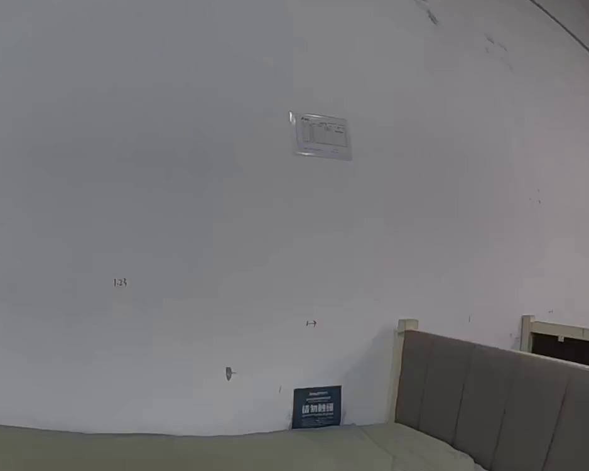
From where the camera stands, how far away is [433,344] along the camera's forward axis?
103.2 cm

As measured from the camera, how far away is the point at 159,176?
3.461 feet

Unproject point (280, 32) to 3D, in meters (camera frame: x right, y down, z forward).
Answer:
(0.000, -0.791, 1.293)

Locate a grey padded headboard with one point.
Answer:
[575, 443]

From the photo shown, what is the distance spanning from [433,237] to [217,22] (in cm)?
113.9

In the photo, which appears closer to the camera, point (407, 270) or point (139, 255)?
point (139, 255)

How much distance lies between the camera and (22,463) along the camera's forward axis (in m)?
0.549

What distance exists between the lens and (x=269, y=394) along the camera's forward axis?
1081 millimetres

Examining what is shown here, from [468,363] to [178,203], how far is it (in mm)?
951

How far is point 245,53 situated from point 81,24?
24.29 inches

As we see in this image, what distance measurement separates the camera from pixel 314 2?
1387 mm

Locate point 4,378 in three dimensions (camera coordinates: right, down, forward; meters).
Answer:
(-0.885, 0.433, 0.780)

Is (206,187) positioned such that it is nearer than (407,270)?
Yes

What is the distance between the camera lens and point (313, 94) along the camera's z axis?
4.235 feet

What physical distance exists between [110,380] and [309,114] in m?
1.125

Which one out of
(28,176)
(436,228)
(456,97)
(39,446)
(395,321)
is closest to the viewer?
(39,446)

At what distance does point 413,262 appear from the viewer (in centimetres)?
134.1

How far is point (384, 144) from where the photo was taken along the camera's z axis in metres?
1.369
